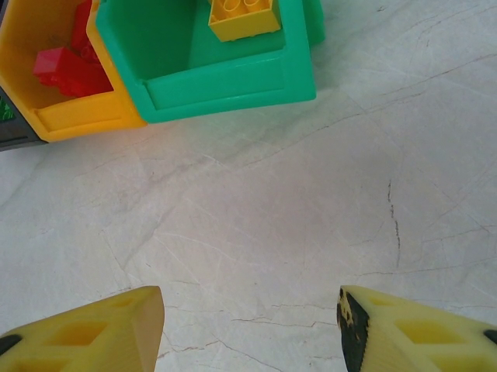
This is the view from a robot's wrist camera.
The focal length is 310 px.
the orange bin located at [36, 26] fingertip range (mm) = 298
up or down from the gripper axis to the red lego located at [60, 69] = up
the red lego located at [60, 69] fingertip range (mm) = 218
